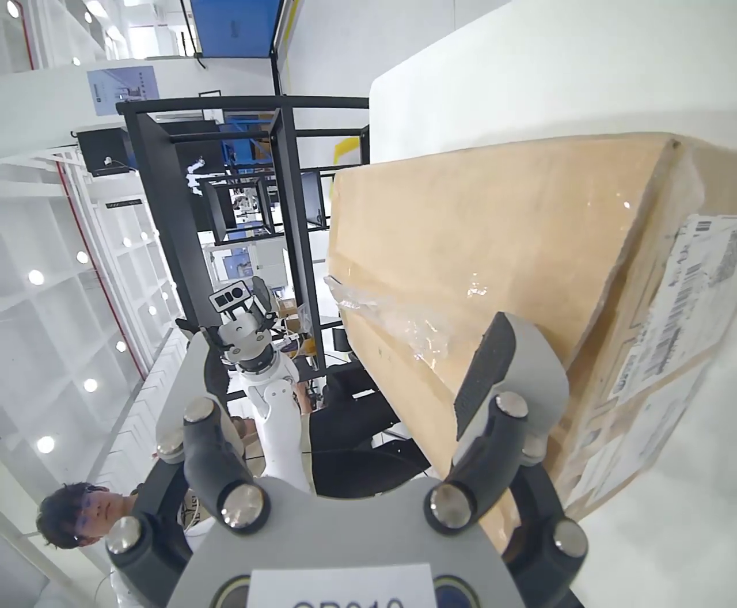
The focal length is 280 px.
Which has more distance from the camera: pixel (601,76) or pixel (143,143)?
pixel (143,143)

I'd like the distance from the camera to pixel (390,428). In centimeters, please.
98.4

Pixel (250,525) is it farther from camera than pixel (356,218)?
nope

